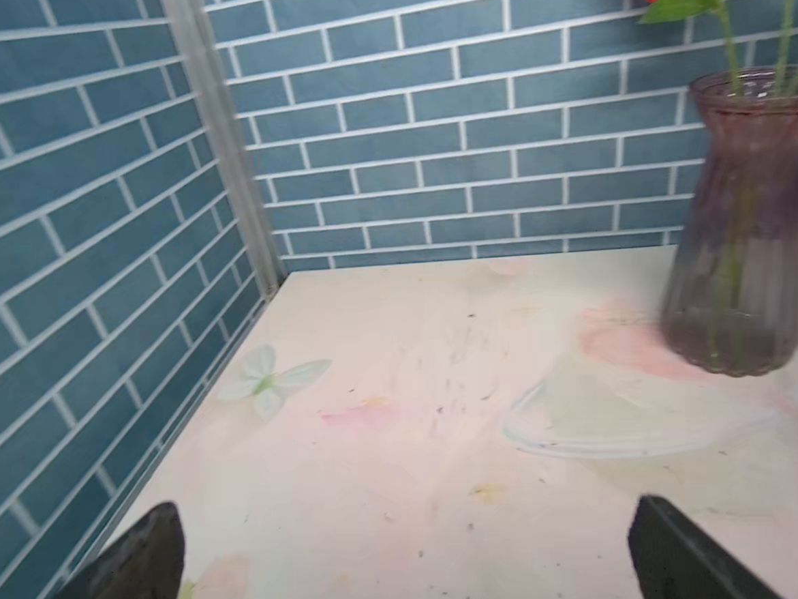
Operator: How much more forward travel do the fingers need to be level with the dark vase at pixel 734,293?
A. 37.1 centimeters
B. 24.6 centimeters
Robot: B
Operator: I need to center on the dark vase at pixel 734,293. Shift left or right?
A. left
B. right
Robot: B
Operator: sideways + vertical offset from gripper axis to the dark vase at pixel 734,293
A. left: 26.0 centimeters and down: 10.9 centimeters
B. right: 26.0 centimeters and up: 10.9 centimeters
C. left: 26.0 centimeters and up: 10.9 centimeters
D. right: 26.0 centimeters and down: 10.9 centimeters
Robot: D
